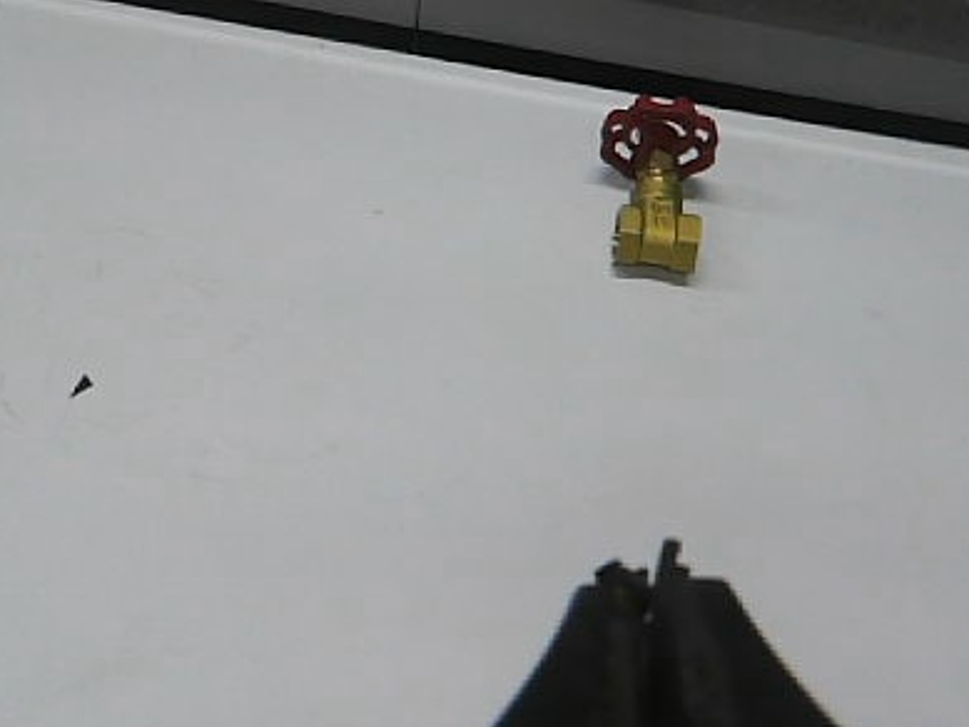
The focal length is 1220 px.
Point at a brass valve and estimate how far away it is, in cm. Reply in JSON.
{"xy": [661, 140], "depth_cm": 52.2}
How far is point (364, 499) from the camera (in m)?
0.406
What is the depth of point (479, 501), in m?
0.414
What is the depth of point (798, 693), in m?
0.098
